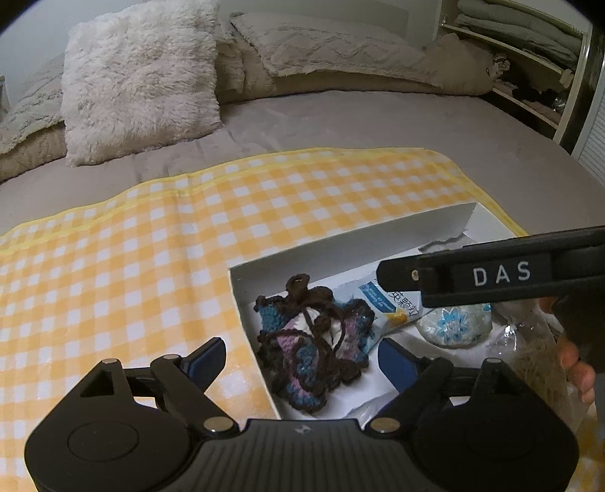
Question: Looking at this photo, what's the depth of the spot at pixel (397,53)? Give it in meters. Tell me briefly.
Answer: The spot at pixel (397,53) is at a depth of 0.698 meters.

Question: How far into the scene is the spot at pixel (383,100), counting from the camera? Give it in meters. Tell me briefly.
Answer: From the viewpoint of this photo, the spot at pixel (383,100) is 0.699 meters away.

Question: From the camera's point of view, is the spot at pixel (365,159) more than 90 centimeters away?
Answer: nope

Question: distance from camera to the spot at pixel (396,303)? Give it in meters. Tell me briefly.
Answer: Looking through the camera, the spot at pixel (396,303) is about 0.238 meters away.

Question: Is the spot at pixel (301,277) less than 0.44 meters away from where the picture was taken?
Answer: yep

